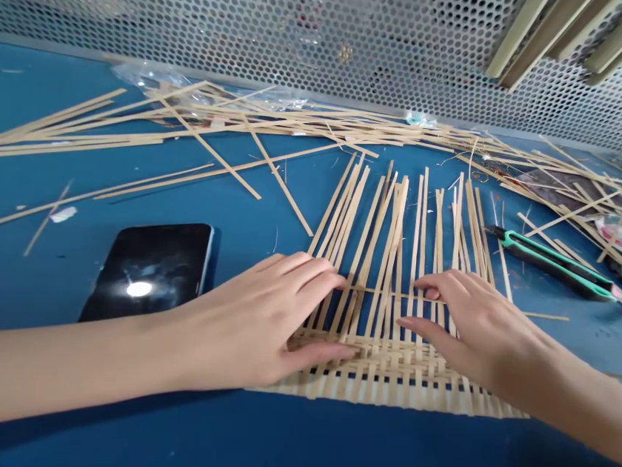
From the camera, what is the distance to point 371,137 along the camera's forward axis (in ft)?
1.153

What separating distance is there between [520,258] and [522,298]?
6.1 cm

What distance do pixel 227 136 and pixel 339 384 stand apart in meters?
0.395

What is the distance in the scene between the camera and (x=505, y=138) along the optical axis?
369 millimetres

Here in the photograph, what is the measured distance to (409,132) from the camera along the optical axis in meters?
0.364

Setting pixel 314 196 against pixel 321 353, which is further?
pixel 314 196

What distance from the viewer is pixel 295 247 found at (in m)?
0.249

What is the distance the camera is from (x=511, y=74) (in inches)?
10.78

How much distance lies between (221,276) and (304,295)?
102mm

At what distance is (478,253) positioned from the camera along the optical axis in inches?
8.81

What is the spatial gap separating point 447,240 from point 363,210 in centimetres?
11.0

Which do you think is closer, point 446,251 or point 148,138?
point 446,251

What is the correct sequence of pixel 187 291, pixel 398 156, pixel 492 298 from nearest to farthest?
pixel 492 298
pixel 187 291
pixel 398 156

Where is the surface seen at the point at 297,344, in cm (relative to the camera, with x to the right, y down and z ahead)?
(-0.8, 11.3, 19.1)

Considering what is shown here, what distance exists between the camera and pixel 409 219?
10.25 inches

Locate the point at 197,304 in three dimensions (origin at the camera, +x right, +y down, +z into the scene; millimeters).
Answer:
(-66, 58, 169)

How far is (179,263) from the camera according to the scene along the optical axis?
239mm

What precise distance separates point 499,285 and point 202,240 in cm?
30.3

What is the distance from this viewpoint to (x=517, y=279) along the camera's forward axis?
0.213 metres

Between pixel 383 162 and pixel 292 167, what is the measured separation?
128 mm

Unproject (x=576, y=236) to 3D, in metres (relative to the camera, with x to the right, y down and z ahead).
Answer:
(0.360, 0.006, 0.239)

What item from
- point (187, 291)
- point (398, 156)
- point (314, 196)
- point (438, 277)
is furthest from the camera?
point (398, 156)

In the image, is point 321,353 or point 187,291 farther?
point 187,291
